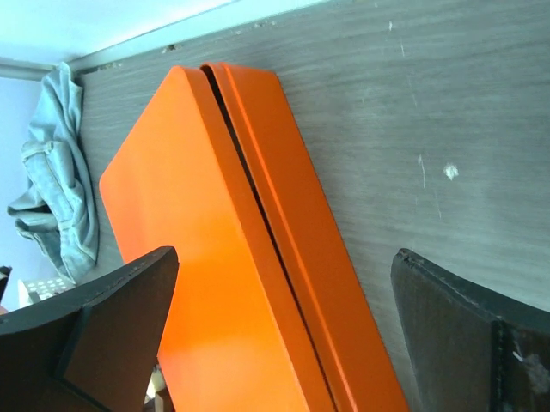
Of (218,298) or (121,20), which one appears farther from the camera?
(121,20)

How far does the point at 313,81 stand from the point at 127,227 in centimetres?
20.5

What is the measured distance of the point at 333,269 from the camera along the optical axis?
25.1 centimetres

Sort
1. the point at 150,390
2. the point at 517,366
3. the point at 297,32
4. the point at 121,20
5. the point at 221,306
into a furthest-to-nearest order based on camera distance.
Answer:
1. the point at 150,390
2. the point at 121,20
3. the point at 297,32
4. the point at 221,306
5. the point at 517,366

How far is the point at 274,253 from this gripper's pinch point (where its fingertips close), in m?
0.081

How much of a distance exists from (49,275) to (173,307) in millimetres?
638

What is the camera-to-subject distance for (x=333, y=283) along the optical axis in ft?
0.810

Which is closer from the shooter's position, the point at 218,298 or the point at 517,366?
the point at 517,366

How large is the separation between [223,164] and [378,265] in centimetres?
12.3

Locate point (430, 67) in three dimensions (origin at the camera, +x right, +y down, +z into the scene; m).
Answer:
(0.090, -0.080, 0.212)

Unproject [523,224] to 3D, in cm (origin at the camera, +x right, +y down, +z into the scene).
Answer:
(12.9, 1.0, 18.6)

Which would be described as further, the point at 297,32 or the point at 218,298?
the point at 297,32

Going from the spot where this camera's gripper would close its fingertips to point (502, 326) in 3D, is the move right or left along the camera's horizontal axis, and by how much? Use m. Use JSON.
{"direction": "right", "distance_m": 0.043}

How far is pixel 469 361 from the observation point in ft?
0.275

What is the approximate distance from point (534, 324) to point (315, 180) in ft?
0.689

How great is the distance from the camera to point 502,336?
0.071 meters

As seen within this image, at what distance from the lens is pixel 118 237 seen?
356 mm

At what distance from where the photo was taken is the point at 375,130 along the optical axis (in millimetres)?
241

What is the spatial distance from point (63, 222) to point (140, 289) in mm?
591

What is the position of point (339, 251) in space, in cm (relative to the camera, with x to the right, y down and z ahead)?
(4.6, 3.2, 26.2)

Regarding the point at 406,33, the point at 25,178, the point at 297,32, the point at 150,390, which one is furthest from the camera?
the point at 25,178

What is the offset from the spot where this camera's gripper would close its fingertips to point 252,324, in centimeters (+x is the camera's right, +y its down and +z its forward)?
(-1.6, 5.3, 7.9)

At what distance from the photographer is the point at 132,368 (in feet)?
0.359

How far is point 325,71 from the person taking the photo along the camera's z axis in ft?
0.868

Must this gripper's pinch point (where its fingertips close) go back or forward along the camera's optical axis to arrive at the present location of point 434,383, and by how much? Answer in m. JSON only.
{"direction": "back", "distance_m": 0.045}

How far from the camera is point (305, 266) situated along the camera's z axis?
0.237 meters

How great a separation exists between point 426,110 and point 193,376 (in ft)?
0.844
